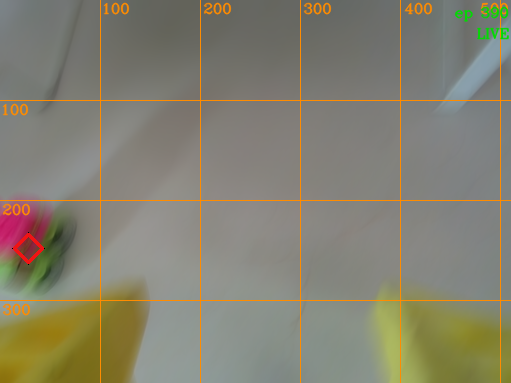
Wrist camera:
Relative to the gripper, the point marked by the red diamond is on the left.
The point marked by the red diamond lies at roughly 18 centimeters from the camera.
